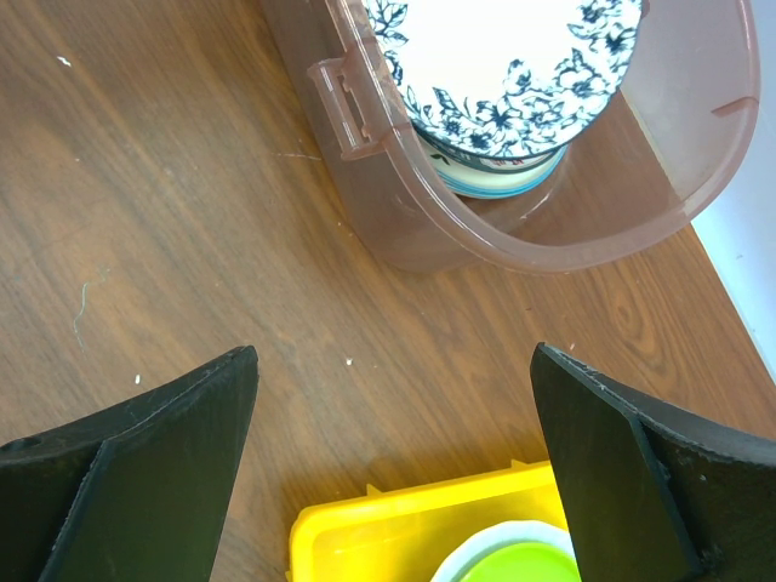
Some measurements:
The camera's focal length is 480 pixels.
the blue-patterned plate located at column 502, row 79 less than 130 mm from the end effector fingertips
A. Yes
B. No
Answer: B.
In which direction and by how much should the end effector translate sideways to align with the small bowl located at column 469, row 182?
A. left 58 mm
B. right 58 mm
Answer: B.
Is the plastic bin located at column 669, row 140 to the gripper's left or to its right?
A. right
B. left
Answer: A.
